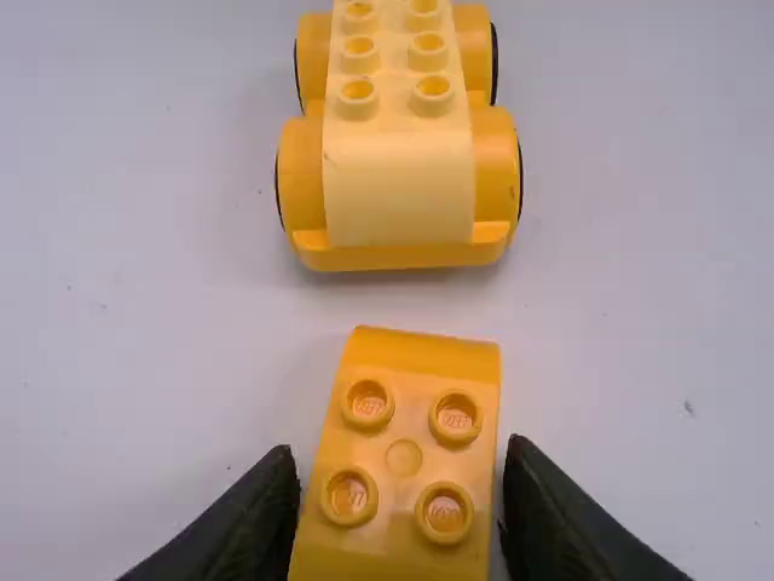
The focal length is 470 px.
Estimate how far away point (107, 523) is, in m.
0.097
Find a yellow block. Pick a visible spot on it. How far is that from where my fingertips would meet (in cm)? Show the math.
Where the fingertips would meet: pixel (399, 466), depth: about 9.5 cm
Yellow block: pixel (399, 499), depth: about 7.8 cm
Forward = object depth - fingertip depth = 7.8 - 9.5 = -1.7 cm
Right of the fingertips: about 0.0 cm
Down from the fingertips: about 0.0 cm
Distance = sqrt(forward^2 + right^2 + down^2) = sqrt((-1.7)^2 + 0.0^2 + 0.0^2) = 1.7 cm
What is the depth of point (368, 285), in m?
0.125
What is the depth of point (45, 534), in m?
0.097
